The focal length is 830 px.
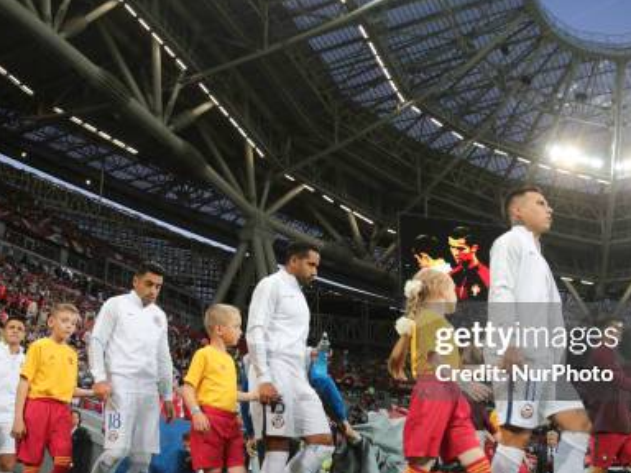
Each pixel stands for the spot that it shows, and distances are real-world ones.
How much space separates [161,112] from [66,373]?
18.7m

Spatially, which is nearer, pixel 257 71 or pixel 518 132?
pixel 257 71

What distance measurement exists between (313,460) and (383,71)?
24.4m

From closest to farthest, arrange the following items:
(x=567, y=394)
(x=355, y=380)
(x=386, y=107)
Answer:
(x=567, y=394) < (x=386, y=107) < (x=355, y=380)

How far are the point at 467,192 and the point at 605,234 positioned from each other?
24.1ft

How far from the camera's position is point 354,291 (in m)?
45.6

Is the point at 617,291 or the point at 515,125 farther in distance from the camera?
the point at 617,291

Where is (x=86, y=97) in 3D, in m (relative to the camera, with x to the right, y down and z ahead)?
(-7.73, -4.68, 28.25)

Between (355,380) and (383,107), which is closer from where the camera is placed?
(383,107)

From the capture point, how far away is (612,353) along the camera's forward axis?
269 inches

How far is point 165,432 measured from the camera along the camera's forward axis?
1177cm

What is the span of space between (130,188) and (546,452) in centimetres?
2810

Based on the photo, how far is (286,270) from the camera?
5.84 metres

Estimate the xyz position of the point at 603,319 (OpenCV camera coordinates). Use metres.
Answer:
(2.32, 0.67, 6.67)

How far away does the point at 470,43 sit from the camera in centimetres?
2876

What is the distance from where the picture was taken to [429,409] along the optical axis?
15.0 feet

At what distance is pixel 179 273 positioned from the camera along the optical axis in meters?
41.7

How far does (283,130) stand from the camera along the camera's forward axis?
31.1m

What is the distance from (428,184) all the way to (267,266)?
997cm

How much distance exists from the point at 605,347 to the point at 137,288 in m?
3.80

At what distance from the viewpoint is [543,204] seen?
17.6 feet

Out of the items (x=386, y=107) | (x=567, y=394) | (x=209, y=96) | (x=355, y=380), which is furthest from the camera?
(x=355, y=380)

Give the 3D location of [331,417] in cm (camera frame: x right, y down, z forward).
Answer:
(13, 149, 685)
